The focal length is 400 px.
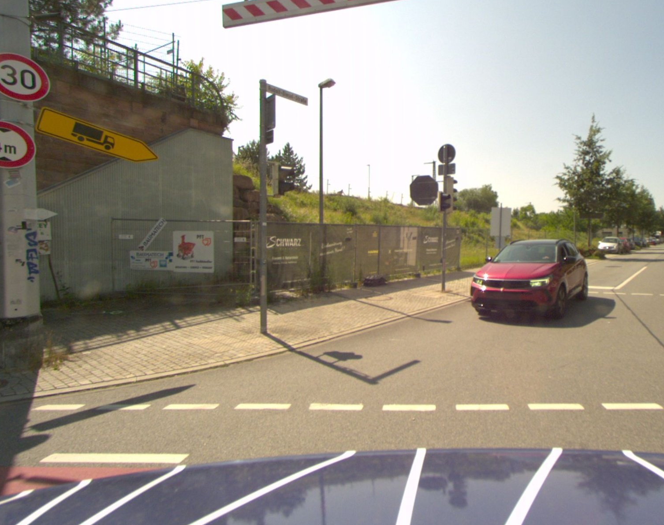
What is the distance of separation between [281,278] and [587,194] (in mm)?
24119

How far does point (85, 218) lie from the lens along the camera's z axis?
11325mm

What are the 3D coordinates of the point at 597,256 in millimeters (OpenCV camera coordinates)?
(19198, -406, 25445)

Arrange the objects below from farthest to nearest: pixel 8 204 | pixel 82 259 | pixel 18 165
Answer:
pixel 82 259, pixel 8 204, pixel 18 165

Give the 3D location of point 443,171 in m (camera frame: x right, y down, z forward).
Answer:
(3.38, -2.70, 11.43)

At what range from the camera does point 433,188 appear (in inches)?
477

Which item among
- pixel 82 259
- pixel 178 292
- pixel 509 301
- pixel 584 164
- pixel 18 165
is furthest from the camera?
pixel 584 164

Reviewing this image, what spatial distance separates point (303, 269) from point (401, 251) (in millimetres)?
4384

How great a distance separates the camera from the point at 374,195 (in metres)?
45.0

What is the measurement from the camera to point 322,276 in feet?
38.6

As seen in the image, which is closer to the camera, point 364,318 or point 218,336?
point 218,336

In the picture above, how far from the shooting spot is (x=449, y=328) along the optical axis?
769cm

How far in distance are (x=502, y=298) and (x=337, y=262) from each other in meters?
5.60

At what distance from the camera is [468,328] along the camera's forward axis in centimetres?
769

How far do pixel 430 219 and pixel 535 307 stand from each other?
4454mm

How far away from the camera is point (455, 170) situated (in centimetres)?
1124

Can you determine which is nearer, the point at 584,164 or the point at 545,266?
the point at 545,266

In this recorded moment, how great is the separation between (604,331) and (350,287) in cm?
749

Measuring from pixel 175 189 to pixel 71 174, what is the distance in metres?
2.38

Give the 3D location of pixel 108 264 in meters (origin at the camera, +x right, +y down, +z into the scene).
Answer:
(-5.36, 0.03, 11.72)

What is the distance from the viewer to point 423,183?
11.7 metres

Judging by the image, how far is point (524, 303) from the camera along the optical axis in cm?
727

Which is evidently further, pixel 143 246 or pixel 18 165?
pixel 143 246
